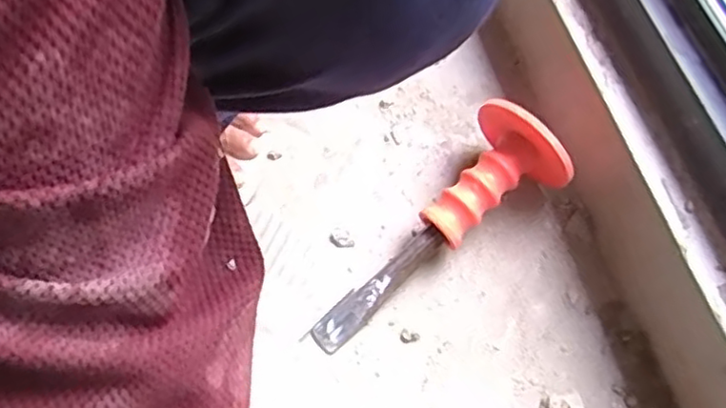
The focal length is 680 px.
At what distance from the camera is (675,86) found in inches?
16.05

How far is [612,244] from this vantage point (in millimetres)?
453

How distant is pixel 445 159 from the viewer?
506mm

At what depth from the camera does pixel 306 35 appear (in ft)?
0.56

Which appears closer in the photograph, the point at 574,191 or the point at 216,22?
the point at 216,22

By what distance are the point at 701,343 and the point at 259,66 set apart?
0.33m

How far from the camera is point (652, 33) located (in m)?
0.42

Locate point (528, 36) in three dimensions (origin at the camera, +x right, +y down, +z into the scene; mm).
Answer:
(126, -128, 517)

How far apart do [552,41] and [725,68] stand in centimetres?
12.7

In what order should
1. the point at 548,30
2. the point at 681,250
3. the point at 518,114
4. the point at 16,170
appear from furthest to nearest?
the point at 548,30 → the point at 518,114 → the point at 681,250 → the point at 16,170

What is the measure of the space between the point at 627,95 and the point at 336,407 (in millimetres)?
270

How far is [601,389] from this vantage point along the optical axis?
1.408 ft

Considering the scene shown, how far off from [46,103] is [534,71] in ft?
1.44

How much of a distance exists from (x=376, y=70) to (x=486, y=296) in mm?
301

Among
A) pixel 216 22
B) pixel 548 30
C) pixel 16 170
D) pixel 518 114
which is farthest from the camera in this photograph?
pixel 548 30

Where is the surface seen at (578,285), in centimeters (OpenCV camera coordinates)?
(14.8, 5.6, 46.2)

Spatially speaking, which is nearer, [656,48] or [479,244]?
[656,48]

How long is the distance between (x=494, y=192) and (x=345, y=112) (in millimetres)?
140

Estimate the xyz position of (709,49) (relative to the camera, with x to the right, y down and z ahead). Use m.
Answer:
(0.203, -0.091, 0.397)

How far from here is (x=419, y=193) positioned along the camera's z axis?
0.49m

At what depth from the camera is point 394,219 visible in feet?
1.58

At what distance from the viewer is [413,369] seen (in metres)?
0.43
